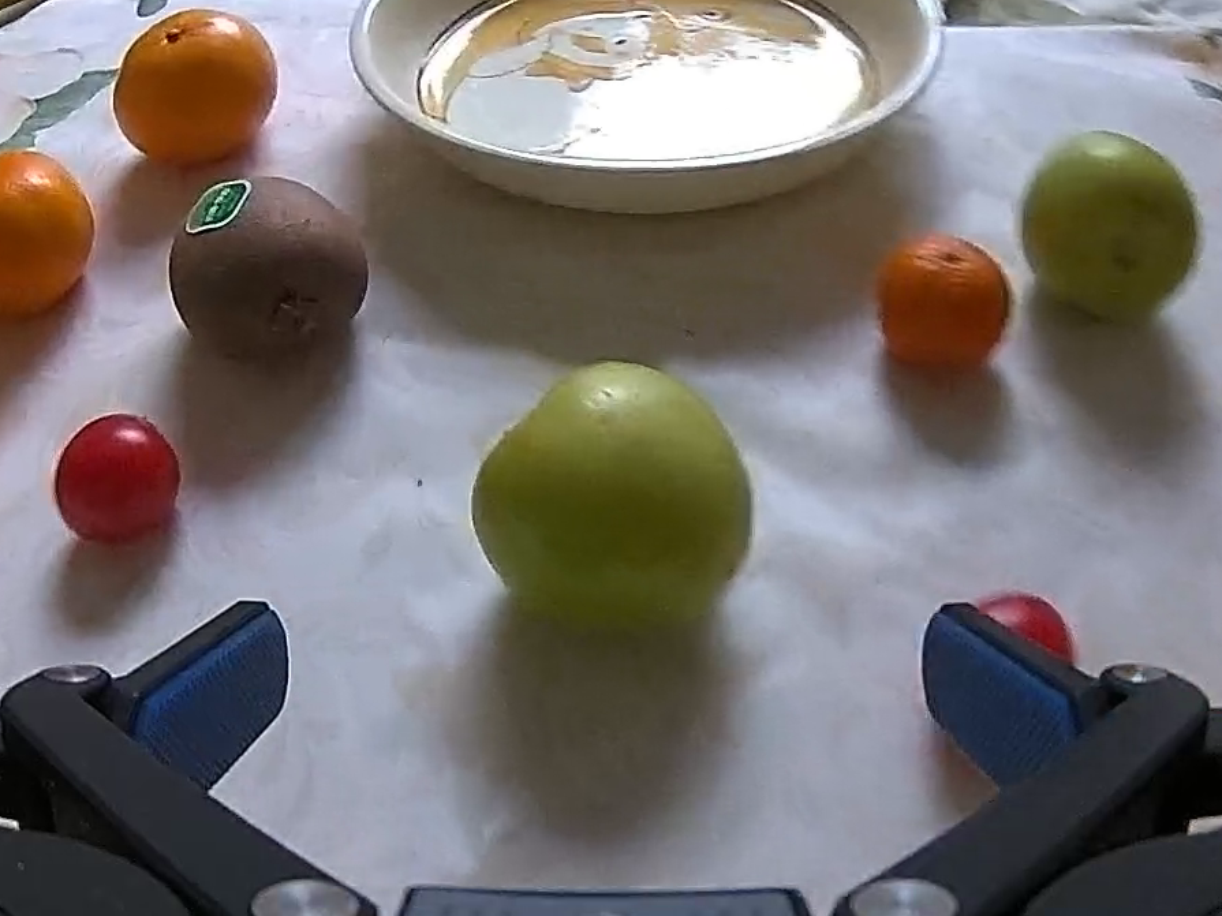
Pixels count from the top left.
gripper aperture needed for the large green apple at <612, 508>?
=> roughly 5.5 centimeters
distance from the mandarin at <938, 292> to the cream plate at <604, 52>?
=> roughly 17.1 centimeters
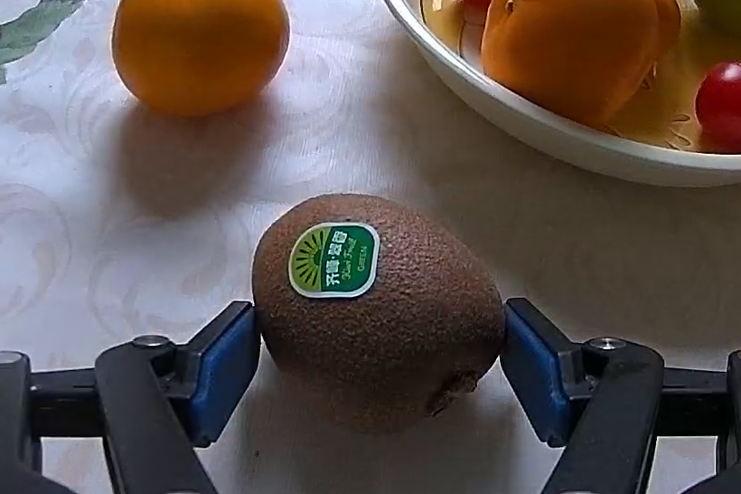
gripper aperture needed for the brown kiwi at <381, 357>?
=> roughly 5.3 centimeters
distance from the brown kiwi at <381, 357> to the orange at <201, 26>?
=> roughly 11.7 centimeters
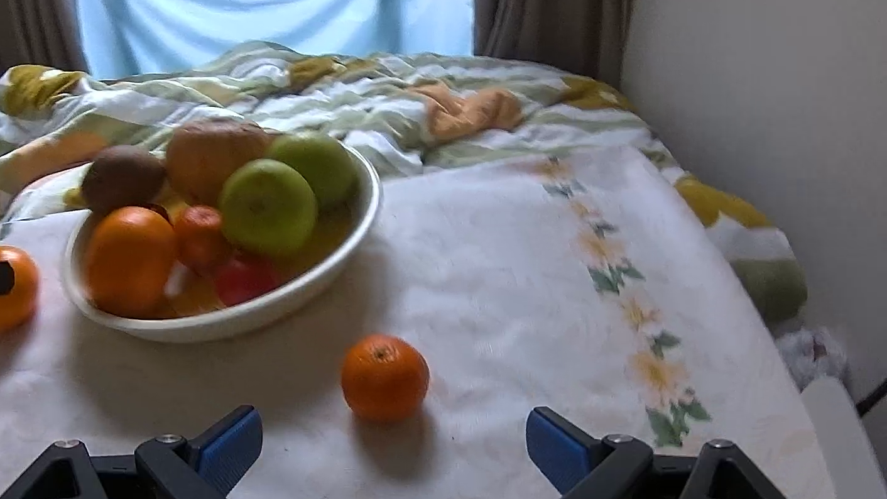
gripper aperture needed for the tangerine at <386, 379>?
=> roughly 3.5 centimeters
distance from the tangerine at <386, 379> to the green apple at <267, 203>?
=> roughly 10.5 centimeters
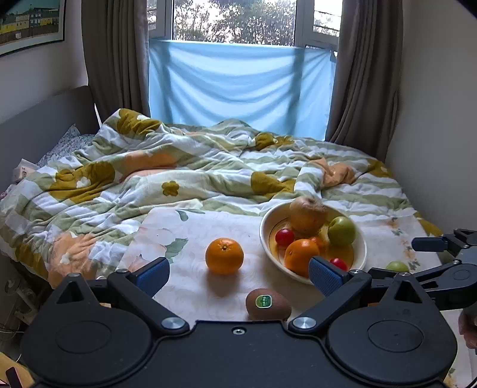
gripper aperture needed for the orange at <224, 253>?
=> roughly 5.7 centimeters
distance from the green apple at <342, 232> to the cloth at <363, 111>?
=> roughly 126.5 centimeters
